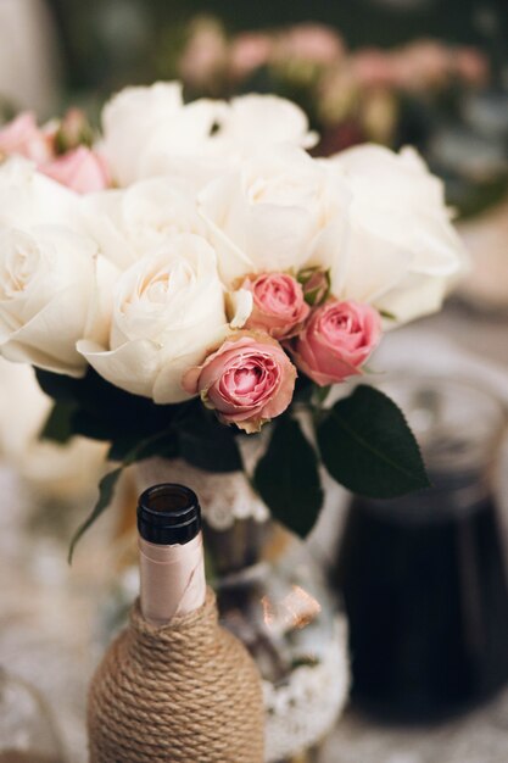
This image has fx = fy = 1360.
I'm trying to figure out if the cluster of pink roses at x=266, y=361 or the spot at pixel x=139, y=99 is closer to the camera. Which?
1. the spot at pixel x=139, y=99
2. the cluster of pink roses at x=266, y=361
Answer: 2.
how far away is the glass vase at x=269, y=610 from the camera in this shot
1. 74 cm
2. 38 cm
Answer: 1.
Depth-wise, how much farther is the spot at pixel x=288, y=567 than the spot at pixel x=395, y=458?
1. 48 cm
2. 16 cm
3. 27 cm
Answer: 2.
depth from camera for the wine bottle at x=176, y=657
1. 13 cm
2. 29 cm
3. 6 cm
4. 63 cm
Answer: 4.
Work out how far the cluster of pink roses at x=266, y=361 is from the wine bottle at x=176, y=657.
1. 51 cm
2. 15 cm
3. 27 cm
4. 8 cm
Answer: 2.
